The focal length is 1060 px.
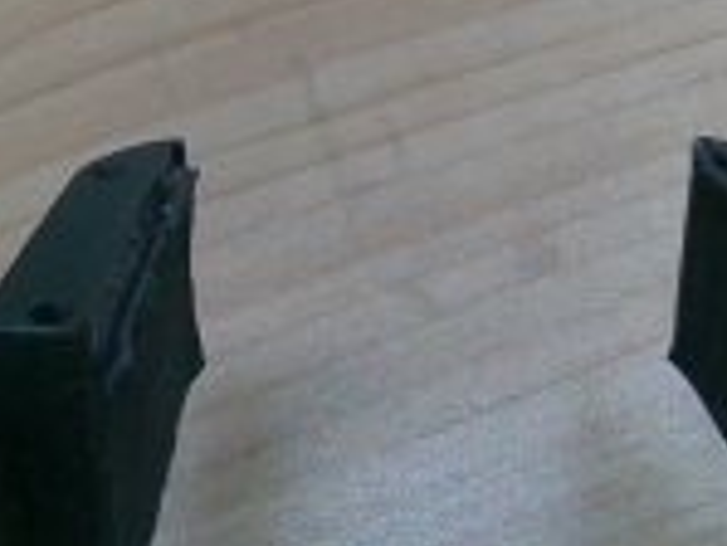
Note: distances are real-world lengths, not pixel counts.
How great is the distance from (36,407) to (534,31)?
0.333 ft

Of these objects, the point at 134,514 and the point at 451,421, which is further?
the point at 451,421

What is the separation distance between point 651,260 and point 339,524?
5.1cm

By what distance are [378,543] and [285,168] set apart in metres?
0.05

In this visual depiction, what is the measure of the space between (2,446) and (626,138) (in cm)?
9.7

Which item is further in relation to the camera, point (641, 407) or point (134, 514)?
point (641, 407)

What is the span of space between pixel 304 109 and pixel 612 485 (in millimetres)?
63

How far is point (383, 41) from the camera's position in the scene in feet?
0.49

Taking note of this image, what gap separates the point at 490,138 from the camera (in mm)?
143

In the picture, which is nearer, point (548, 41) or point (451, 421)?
point (451, 421)

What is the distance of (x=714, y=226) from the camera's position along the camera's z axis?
9.4 centimetres

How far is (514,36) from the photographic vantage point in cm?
15.0

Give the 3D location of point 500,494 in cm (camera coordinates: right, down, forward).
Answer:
(1.5, 2.5, 12.3)

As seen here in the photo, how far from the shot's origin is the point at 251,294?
134 millimetres

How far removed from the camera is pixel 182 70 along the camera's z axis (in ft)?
0.49

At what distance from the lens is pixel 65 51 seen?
0.15 m

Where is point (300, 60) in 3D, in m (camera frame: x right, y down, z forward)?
(-0.009, -0.030, 0.149)

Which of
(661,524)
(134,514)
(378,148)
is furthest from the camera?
(378,148)

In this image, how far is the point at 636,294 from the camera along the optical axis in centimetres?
13.3

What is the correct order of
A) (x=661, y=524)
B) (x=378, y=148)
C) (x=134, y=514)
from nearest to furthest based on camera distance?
(x=134, y=514) → (x=661, y=524) → (x=378, y=148)

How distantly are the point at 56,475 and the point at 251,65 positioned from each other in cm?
8.7

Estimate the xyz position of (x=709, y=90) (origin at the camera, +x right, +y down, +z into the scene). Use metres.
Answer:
(0.048, -0.025, 0.145)

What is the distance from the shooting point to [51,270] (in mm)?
77
